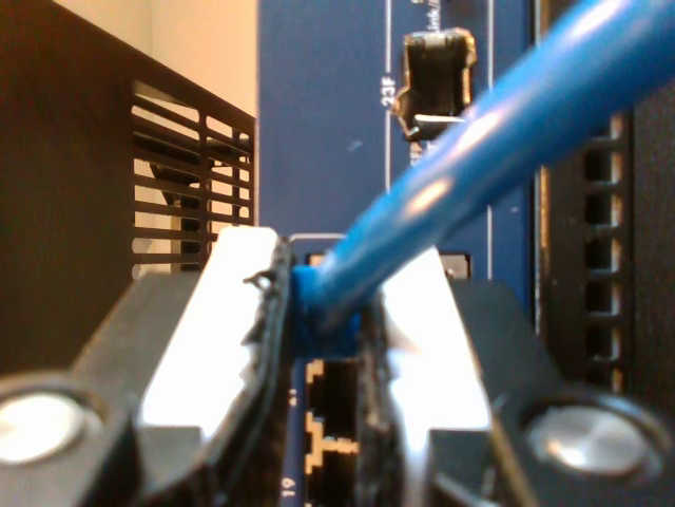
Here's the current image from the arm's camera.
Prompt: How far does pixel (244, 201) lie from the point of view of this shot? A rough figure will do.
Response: 54 cm

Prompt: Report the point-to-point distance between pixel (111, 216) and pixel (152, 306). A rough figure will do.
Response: 28 cm

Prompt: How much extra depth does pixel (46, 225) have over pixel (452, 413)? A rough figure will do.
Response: 23 cm

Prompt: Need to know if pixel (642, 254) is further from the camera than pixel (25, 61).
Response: No

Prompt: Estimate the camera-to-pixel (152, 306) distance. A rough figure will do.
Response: 8 cm

